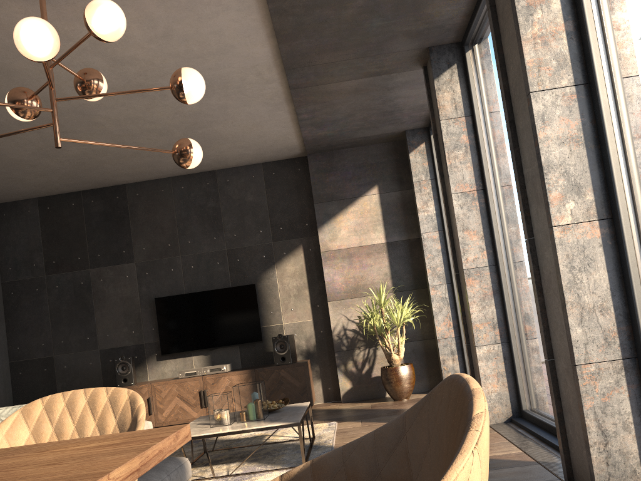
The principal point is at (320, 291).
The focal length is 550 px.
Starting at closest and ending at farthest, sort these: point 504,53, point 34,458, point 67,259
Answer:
point 34,458 → point 504,53 → point 67,259

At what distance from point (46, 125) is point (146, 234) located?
13.3 feet

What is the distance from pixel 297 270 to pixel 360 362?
4.49 ft

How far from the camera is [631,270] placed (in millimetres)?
2303

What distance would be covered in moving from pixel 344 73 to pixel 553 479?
3.51 metres

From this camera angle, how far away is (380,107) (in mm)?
5531

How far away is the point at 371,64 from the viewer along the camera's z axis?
459 cm

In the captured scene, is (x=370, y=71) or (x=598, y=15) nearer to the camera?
(x=598, y=15)

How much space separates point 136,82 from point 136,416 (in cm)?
382

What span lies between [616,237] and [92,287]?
6183mm

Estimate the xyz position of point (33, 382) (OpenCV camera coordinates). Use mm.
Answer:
(-3600, 1143, 6933)

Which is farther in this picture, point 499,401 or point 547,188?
point 499,401

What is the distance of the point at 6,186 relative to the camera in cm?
649

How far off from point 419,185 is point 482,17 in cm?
248

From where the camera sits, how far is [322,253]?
21.7 ft

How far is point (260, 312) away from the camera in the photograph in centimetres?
682

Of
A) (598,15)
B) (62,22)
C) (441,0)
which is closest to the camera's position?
(598,15)

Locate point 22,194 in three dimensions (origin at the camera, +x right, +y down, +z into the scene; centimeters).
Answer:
(-370, -120, 687)

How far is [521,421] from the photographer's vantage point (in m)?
4.03

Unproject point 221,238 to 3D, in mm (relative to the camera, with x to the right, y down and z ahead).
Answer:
(-1231, -652, 6904)

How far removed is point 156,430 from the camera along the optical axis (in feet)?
3.21

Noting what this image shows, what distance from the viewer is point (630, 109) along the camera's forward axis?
2200 millimetres

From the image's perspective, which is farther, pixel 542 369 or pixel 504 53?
pixel 542 369
